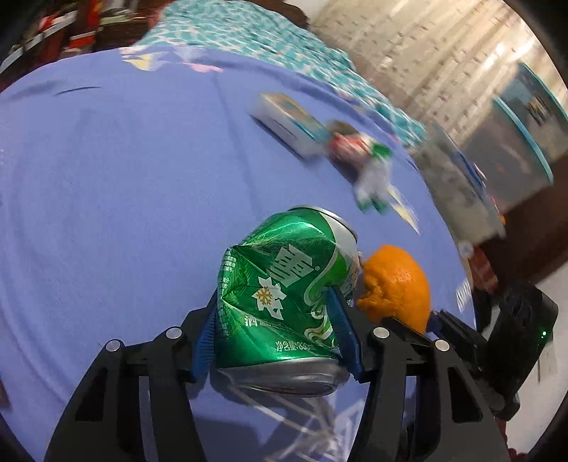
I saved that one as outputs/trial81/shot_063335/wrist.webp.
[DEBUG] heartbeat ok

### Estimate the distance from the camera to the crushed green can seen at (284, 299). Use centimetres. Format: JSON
{"value_cm": 10.9}

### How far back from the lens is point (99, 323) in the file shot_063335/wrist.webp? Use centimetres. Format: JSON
{"value_cm": 8.5}

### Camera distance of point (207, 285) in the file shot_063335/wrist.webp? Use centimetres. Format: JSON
{"value_cm": 12.9}

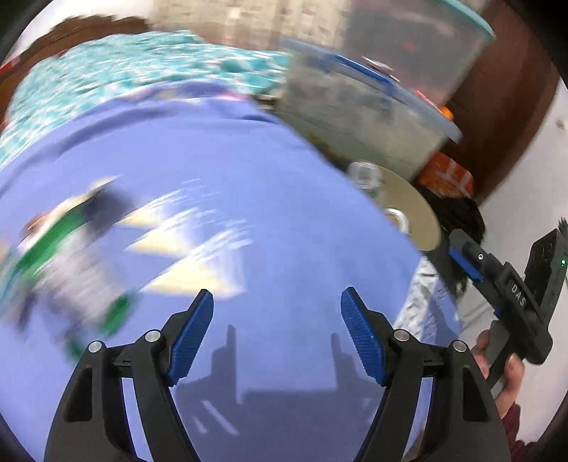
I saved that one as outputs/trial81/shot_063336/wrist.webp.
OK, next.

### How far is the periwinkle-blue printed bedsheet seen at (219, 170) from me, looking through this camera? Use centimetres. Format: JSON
{"value_cm": 25.5}

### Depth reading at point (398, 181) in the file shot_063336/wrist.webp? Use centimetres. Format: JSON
{"value_cm": 41.8}

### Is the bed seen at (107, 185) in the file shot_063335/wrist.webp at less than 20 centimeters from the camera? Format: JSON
{"value": true}

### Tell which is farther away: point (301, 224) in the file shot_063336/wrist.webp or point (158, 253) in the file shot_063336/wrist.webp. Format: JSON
{"value": "point (301, 224) in the file shot_063336/wrist.webp"}

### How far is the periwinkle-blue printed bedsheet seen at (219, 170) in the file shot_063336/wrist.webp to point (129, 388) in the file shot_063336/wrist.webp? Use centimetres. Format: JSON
{"value_cm": 24.9}

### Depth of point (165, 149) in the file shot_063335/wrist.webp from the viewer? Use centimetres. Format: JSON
{"value_cm": 16.2}

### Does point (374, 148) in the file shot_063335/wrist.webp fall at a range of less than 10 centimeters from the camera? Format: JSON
{"value": false}

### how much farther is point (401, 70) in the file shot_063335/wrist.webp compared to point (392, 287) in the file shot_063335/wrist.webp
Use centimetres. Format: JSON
{"value_cm": 88.8}

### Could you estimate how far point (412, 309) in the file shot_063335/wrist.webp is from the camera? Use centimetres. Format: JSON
{"value_cm": 13.9}

